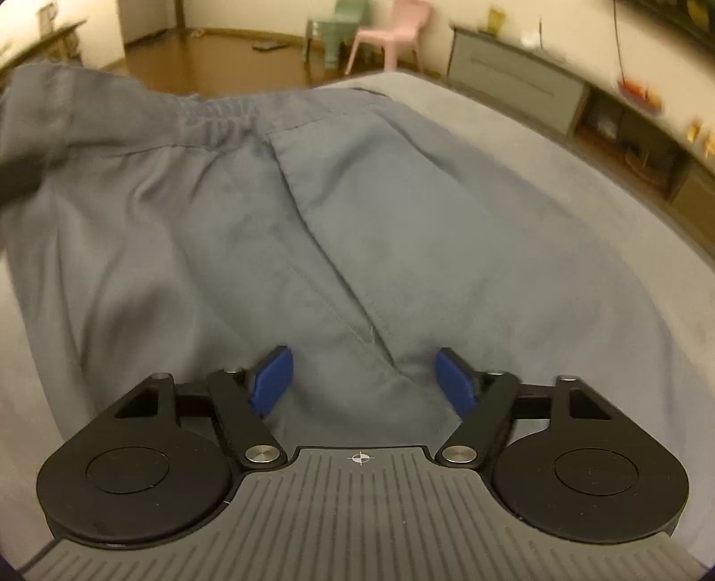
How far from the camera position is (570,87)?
1.158m

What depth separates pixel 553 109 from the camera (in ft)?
3.819

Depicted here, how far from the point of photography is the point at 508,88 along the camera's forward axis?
1.269 metres

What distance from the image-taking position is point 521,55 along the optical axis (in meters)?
1.251

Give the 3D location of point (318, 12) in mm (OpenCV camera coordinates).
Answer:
(-400, -2307, 2092)

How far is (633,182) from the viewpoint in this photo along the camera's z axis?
112.0 cm

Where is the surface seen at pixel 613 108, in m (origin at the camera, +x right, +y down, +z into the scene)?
(1.208, -0.868, 1.118)

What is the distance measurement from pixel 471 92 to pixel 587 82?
2.012 ft

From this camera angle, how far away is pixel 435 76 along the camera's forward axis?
1813 millimetres

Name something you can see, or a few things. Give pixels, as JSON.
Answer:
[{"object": "grey trousers", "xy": [277, 233]}, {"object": "desk", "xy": [603, 188]}]

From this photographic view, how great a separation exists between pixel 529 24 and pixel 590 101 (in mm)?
524

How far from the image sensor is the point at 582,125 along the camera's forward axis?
116.7 centimetres

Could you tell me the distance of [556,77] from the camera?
118.4 cm
